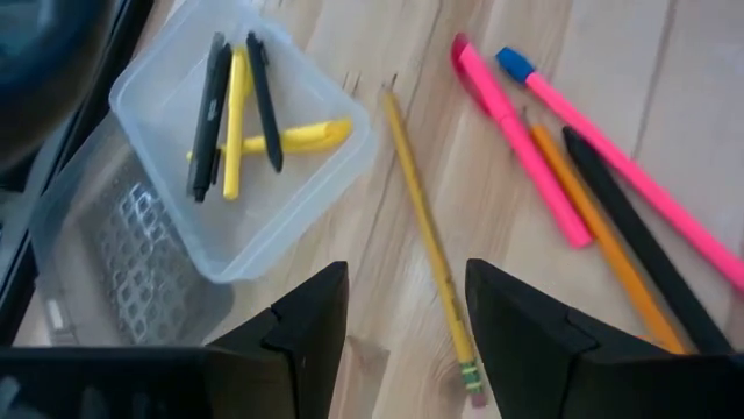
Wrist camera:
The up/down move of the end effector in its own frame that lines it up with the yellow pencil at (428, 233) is 1 inch down.
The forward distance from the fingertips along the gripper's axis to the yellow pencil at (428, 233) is 4 inches.
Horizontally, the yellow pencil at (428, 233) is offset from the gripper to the right.
